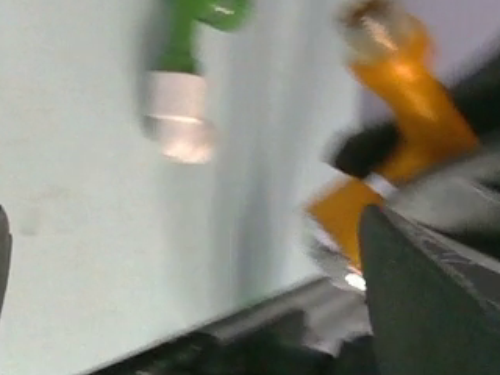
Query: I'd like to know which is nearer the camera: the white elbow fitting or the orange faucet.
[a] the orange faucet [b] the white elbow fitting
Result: a
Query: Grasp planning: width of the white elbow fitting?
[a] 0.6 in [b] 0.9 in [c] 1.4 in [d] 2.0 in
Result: c
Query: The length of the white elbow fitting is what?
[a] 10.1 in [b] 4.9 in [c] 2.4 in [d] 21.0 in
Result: c
